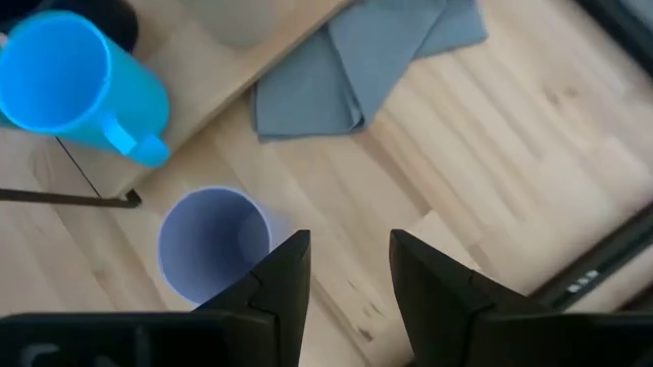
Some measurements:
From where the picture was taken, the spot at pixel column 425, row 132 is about 13.3 in away.
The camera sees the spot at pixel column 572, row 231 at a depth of 12.5 in.
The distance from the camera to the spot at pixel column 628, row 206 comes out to 12.4 in.
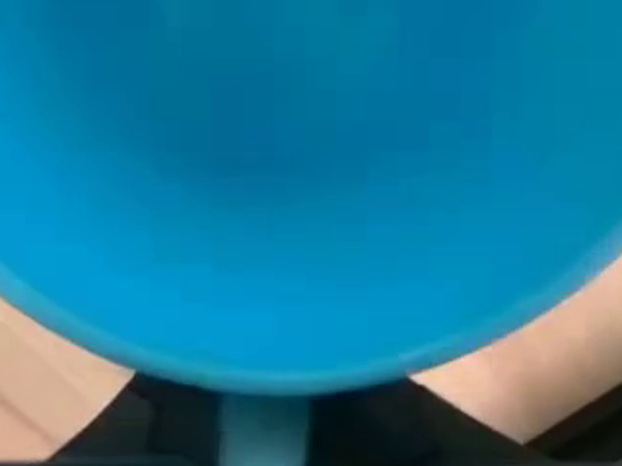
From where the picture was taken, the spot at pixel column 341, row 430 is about 3.1 in away.
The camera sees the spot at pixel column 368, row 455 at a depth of 2.8 in.
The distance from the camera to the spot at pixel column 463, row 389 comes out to 7.7 in.
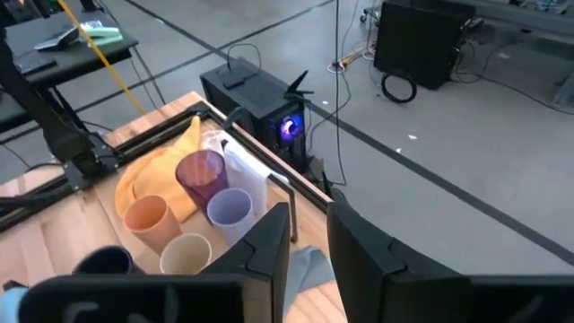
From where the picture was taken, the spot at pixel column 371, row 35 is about 115.0 in away.
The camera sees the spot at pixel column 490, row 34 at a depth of 91.0 in.
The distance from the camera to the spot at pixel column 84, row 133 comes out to 28.6 in.
